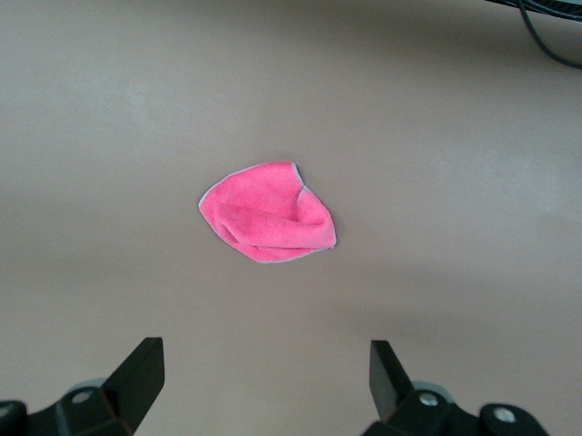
tcp to the towel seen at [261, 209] along the approach axis, how far
Roughly is fine.
approx. 40 cm
Shift the hand to face the towel: how much over and up or down? Roughly is fine.
left 4 cm, then up 3 cm
